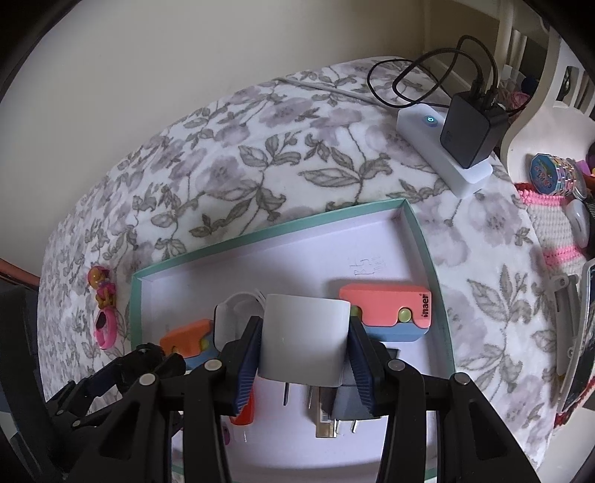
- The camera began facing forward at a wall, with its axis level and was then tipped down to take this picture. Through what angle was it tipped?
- Roughly 65°.
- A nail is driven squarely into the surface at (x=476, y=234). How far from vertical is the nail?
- Roughly 0°.
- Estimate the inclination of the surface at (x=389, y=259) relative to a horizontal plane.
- Roughly 1°.
